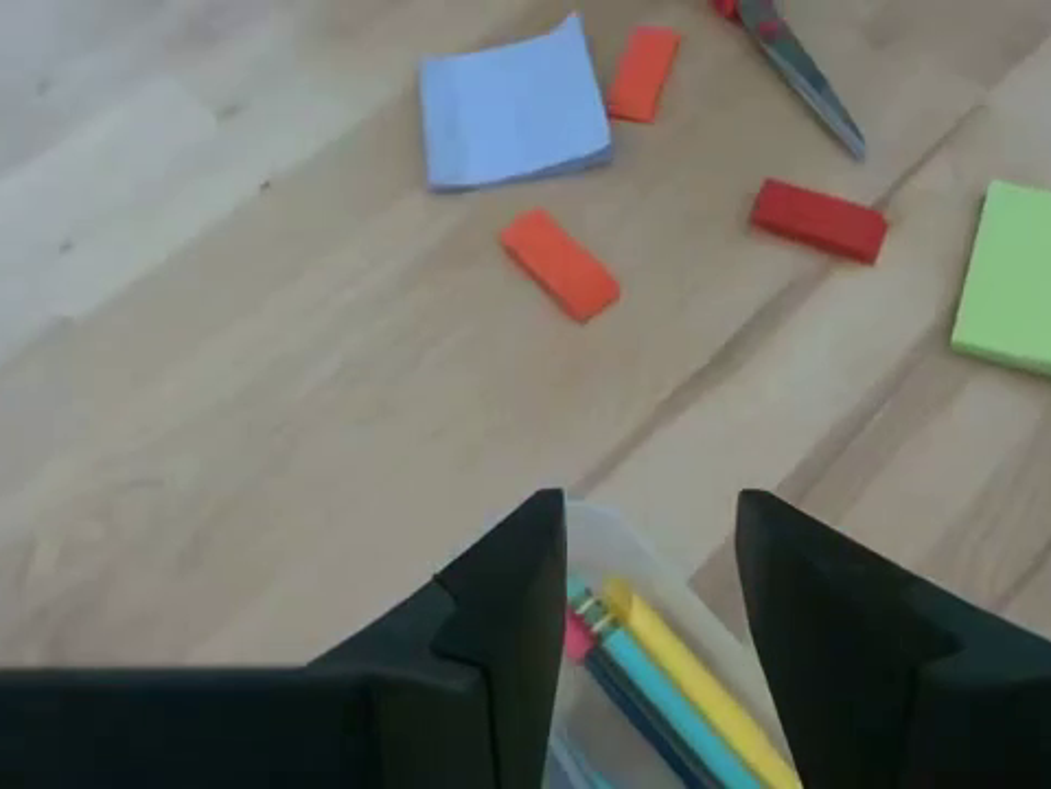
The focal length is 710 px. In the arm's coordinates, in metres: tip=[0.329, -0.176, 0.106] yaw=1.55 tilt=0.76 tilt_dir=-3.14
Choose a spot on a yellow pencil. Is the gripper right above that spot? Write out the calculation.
Yellow pencil: pixel (631, 610)
Spot straight below the gripper: (635, 610)
Gap right in the picture ≈ -0.001 m
Gap up in the picture ≈ 0.000 m
Picture right, in the arm's axes = (cos(yaw), sin(yaw)) = (cos(1.55), sin(1.55)) = (0.021, 1.000)
Picture up, in the arm's axes = (-sin(yaw), cos(yaw)) = (-1.000, 0.021)
Move = gap right × picture right + gap up × picture up = -0.001 × (0.021, 1.000) + 0.000 × (-1.000, 0.021) = (0.000, -0.001) m
Goal = tip + move = (0.329, -0.176) + (0.000, -0.001) = (0.329, -0.177) m
Length of the move = √(0.000² + (-0.001)²) = 0.001 m
Lined up (within 0.02 m)? 0.001 < 0.02, so yes
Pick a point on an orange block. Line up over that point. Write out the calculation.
Orange block: pixel (557, 261)
Spot straight below the gripper: (635, 610)
Gap right in the picture ≈ -0.026 m
Gap up in the picture ≈ 0.126 m
Picture right, in the arm's axes = (cos(yaw), sin(yaw)) = (cos(1.55), sin(1.55)) = (0.021, 1.000)
Picture up, in the arm's axes = (-sin(yaw), cos(yaw)) = (-1.000, 0.021)
Move = gap right × picture right + gap up × picture up = -0.026 × (0.021, 1.000) + 0.126 × (-1.000, 0.021) = (-0.127, -0.023) m
Goal = tip + move = (0.329, -0.176) + (-0.127, -0.023) = (0.202, -0.199) m
Length of the move = √((-0.127)² + (-0.023)²) = 0.129 m
Lined up to begin with (within 0.02 m)? 0.129 ≥ 0.02, so no
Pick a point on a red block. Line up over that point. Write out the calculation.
Red block: pixel (800, 215)
Spot straight below the gripper: (635, 610)
Gap right in the picture ≈ 0.066 m
Gap up in the picture ≈ 0.143 m
Picture right, in the arm's axes = (cos(yaw), sin(yaw)) = (cos(1.55), sin(1.55)) = (0.021, 1.000)
Picture up, in the arm's axes = (-sin(yaw), cos(yaw)) = (-1.000, 0.021)
Move = gap right × picture right + gap up × picture up = 0.066 × (0.021, 1.000) + 0.143 × (-1.000, 0.021) = (-0.142, 0.069) m
Goal = tip + move = (0.329, -0.176) + (-0.142, 0.069) = (0.187, -0.107) m
Length of the move = √((-0.142)² + 0.069²) = 0.158 m
Lined up to begin with (within 0.02 m)? 0.158 ≥ 0.02, so no
